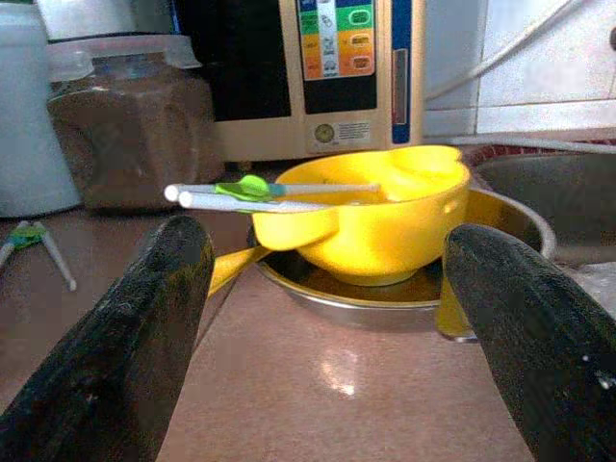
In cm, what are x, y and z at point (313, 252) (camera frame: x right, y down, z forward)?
(0.1, 1.1, 19.2)

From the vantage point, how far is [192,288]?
0.277ft

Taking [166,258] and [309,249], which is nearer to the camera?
[166,258]

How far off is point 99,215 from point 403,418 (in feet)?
1.03

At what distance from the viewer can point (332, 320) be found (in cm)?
18.4

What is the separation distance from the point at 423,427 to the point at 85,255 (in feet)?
0.86

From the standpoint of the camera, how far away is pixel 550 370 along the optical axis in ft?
0.22

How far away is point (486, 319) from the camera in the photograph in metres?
0.09

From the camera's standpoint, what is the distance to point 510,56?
48.1cm

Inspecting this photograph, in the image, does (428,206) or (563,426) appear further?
(428,206)

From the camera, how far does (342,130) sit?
38.3cm

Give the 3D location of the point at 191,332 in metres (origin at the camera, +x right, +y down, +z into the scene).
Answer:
(-0.026, 0.022, 0.084)

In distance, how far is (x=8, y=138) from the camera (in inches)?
12.90

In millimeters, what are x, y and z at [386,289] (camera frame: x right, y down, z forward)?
(40, 32, 207)

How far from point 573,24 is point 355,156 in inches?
15.43

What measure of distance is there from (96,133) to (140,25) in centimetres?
9.5

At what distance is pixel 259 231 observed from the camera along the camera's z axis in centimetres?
18.8

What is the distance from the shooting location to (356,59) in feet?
1.17

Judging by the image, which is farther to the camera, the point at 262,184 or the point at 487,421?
the point at 262,184

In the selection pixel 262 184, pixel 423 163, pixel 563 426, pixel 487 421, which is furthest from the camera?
pixel 423 163

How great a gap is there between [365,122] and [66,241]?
28.1 centimetres

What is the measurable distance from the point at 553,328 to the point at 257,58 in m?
0.36

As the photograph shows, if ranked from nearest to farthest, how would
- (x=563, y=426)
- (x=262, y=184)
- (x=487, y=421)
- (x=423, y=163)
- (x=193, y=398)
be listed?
1. (x=563, y=426)
2. (x=487, y=421)
3. (x=193, y=398)
4. (x=262, y=184)
5. (x=423, y=163)
